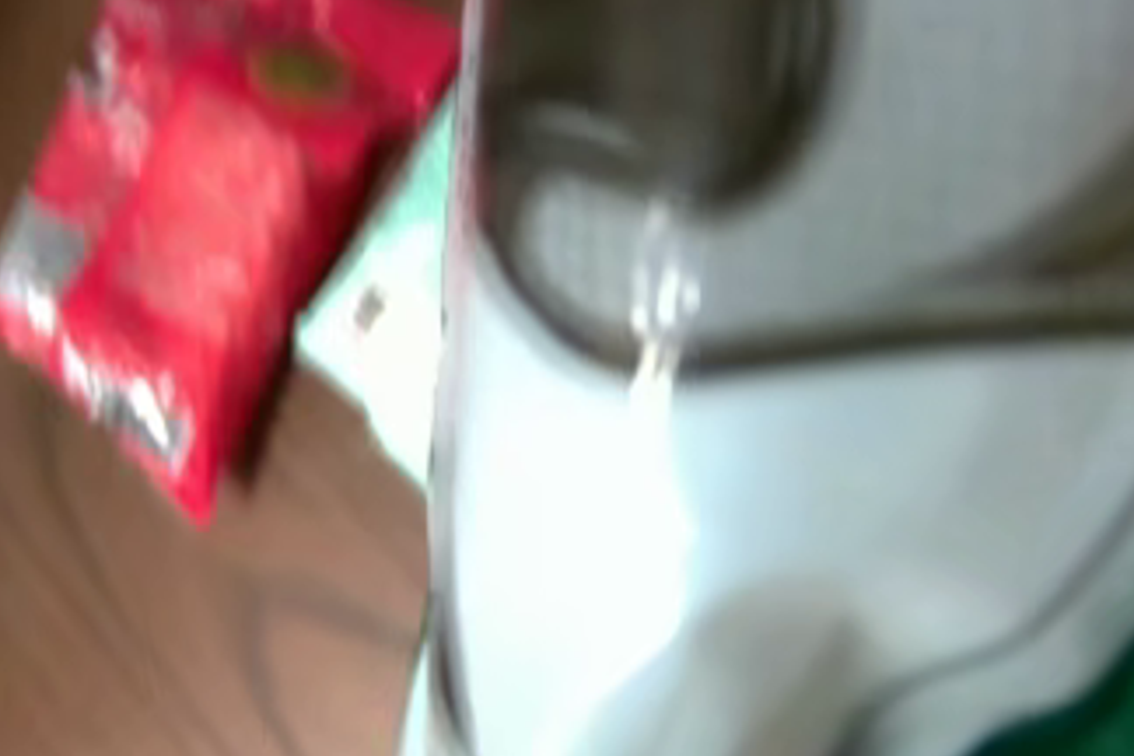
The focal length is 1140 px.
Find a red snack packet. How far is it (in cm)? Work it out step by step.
Position in the image: (274, 68)
Edge pixels: (58, 121), (324, 269)
Size in the image = √((324 − 58)² + (269 − 121)²) = 304 px
Actual size ≈ 9.3 cm
Depth = focal length × actual size / size in the image = 1140 × 9.3 / 304 = 34.9 cm
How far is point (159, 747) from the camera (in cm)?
36.4
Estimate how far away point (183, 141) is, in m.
0.323
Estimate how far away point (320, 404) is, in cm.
34.3
